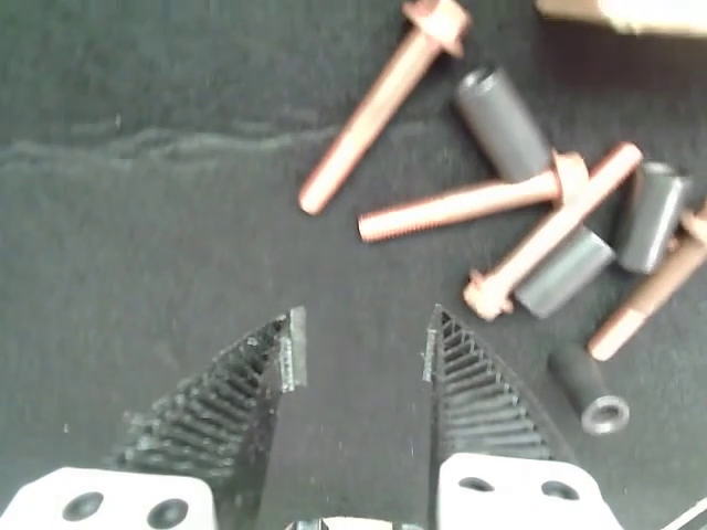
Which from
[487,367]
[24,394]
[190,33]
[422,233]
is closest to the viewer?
[487,367]

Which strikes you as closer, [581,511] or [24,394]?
[581,511]

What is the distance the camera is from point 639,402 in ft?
0.69

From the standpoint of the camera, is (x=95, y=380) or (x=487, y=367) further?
(x=95, y=380)

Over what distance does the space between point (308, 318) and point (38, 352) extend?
105mm

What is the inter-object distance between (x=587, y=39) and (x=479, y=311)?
0.09 meters

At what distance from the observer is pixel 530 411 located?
0.10m

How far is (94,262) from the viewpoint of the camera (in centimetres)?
17.4

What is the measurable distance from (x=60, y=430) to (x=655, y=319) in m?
0.24

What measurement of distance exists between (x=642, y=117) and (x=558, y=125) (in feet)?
0.08

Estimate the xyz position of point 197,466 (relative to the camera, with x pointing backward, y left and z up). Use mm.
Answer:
(-82, 24, -34)

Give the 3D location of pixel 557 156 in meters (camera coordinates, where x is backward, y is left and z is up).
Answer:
(-0.149, -0.063, 0.030)

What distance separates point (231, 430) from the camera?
0.09 m

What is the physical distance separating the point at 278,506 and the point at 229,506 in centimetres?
17.5

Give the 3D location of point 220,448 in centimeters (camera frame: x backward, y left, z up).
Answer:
(-8.6, 2.1, -3.3)

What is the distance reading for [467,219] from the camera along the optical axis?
0.556ft

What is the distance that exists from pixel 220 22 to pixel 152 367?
0.13m

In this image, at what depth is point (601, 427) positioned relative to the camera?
18.7cm

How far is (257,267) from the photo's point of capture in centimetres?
17.6

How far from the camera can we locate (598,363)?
19.9 centimetres

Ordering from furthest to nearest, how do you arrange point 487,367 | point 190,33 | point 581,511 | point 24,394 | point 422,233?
point 24,394 → point 422,233 → point 190,33 → point 487,367 → point 581,511

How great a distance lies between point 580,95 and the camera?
15.2 cm

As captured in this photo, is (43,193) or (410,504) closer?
(43,193)
